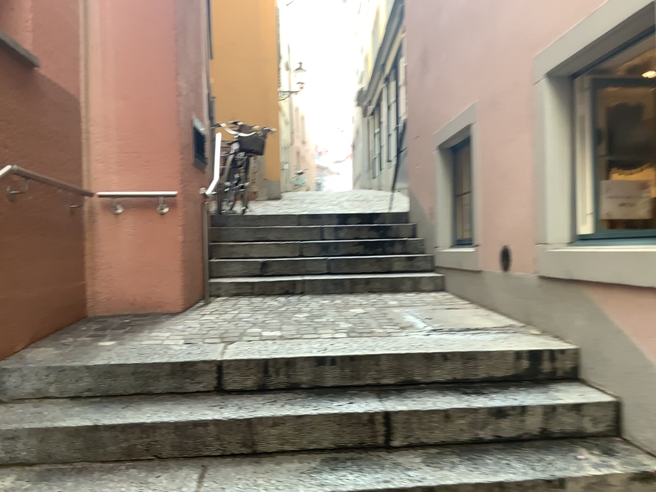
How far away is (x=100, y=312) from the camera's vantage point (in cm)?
386

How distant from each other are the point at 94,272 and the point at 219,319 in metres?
1.00

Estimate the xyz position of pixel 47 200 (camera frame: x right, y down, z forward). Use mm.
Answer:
(-1572, -253, 3156)

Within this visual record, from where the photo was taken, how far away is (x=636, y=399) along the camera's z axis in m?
2.30

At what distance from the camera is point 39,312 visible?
3.02m

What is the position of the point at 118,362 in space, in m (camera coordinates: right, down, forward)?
(-0.94, 0.53, 2.54)

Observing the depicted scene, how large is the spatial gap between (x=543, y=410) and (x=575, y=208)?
1.18 m

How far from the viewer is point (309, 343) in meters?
2.81

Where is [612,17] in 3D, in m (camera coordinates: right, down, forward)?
(1.22, -0.98, 2.44)

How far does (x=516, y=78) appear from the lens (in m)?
3.44

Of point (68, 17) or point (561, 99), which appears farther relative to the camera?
point (68, 17)

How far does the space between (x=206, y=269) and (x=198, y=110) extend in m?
1.28

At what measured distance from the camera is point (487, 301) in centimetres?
390

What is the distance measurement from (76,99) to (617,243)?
324cm

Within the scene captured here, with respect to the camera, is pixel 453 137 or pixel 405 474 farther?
pixel 453 137

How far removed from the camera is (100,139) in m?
3.87

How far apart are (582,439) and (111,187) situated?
126 inches

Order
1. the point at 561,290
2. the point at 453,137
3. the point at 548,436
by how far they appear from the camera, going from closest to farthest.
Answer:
the point at 548,436, the point at 561,290, the point at 453,137

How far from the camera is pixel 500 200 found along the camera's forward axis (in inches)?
147

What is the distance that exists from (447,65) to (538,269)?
234 centimetres

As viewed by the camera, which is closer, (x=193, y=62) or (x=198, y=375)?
(x=198, y=375)

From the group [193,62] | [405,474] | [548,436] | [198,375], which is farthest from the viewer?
[193,62]

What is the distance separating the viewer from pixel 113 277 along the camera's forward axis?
12.7 feet
